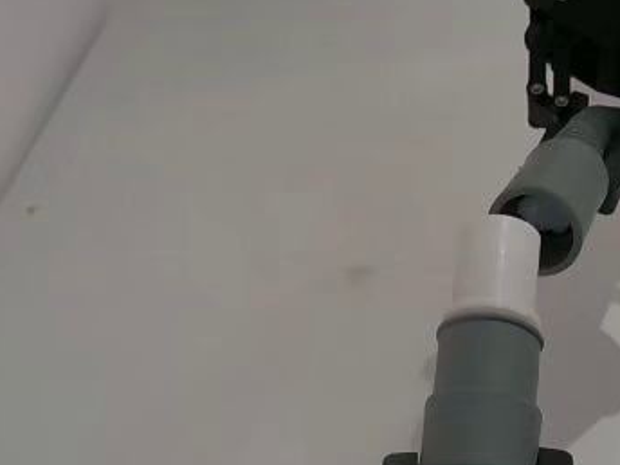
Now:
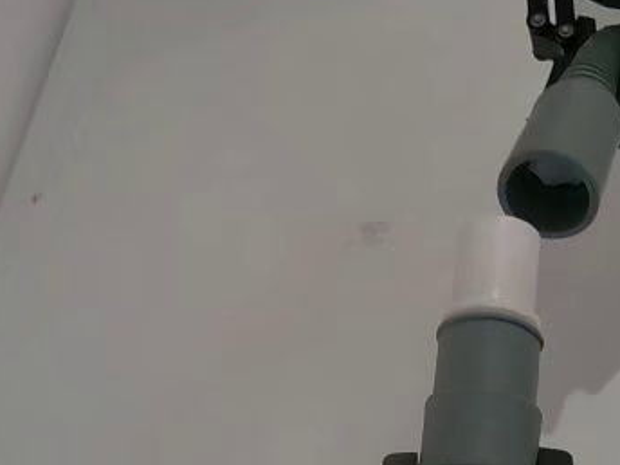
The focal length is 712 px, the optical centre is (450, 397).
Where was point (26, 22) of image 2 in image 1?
[48, 54]
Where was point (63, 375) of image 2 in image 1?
[42, 386]
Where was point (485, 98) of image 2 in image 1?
[478, 174]
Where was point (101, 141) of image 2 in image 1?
[107, 171]
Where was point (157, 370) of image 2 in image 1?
[137, 390]
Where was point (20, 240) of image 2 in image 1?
[15, 254]
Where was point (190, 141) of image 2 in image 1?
[193, 181]
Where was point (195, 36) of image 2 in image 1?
[210, 87]
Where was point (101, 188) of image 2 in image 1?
[102, 214]
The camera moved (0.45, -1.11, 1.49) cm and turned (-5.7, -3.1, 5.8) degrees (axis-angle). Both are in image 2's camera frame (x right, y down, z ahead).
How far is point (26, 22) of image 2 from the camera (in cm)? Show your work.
Match in image 1: (48, 54)
Lens distortion: too large to triangulate
Depth ≈ 56.9 cm
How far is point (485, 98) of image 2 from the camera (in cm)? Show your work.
Match in image 1: (478, 174)
Lens distortion: small
With the camera's turn undone = (478, 174) rotated by (5.7, 3.1, -5.8) degrees = (491, 89)
Shift in y = 89 - 98 = -9 px, too small to triangulate
Depth ≈ 42.9 cm
